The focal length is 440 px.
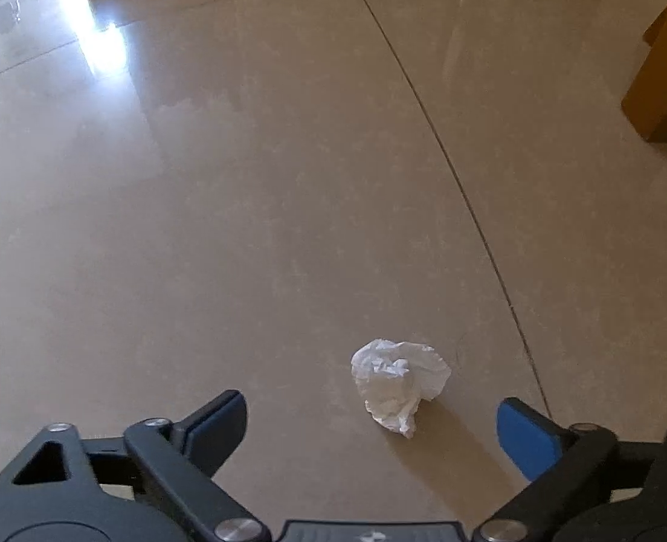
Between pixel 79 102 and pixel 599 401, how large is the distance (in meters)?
0.516

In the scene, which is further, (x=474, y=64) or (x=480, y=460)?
(x=474, y=64)

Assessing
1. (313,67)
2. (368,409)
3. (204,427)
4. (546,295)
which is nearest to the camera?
(204,427)

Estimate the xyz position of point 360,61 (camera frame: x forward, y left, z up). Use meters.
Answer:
(0.388, -0.022, 0.195)

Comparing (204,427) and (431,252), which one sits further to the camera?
(431,252)

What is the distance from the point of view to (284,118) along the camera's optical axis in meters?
0.351

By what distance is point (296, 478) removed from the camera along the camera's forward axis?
22.1 centimetres

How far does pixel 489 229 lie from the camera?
0.297 metres

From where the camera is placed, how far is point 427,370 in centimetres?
23.3

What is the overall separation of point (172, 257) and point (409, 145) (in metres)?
0.193

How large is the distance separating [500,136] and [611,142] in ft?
0.383

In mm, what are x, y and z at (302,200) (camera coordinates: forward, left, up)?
(312, 22, 49)

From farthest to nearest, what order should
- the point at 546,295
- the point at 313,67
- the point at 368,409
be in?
the point at 313,67 > the point at 546,295 > the point at 368,409

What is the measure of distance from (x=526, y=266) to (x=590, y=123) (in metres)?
0.187

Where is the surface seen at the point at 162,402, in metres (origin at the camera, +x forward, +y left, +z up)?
(0.243, 0.102, -0.075)

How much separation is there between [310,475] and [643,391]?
22.0 centimetres

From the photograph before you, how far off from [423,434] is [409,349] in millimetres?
50

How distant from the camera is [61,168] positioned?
33.9 centimetres

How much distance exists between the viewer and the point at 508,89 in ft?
1.218

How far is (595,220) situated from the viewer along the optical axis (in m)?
0.301

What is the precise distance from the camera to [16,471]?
0.065 metres

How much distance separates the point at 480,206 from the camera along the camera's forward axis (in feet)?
1.007
